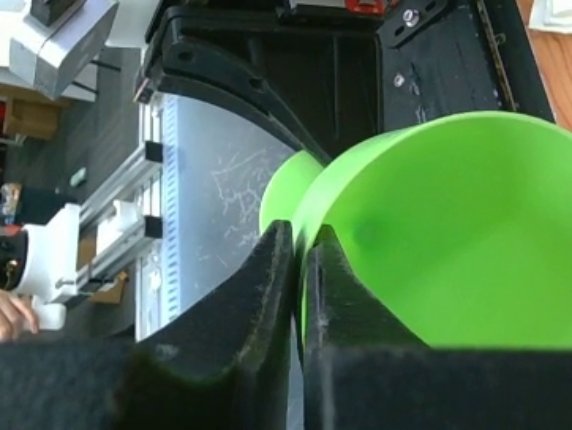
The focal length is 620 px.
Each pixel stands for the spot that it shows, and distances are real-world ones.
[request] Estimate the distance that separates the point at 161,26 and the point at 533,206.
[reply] 175 mm
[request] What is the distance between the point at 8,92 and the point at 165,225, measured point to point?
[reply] 4059 mm
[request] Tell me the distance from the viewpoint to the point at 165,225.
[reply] 816 mm
